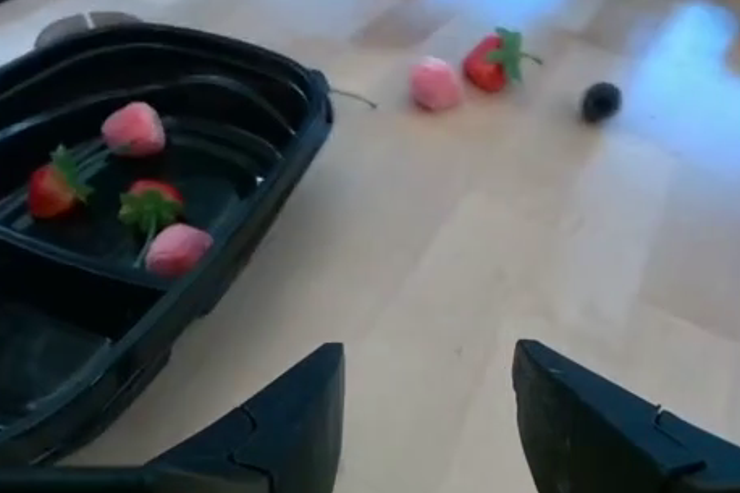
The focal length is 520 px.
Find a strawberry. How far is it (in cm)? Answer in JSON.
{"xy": [495, 58], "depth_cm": 32.9}
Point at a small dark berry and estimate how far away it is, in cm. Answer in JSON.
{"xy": [601, 99], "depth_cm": 31.7}
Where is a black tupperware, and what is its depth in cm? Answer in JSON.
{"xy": [2, 303], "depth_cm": 21.1}
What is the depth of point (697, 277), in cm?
25.2
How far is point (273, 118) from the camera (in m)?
0.274
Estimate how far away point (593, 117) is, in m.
0.324
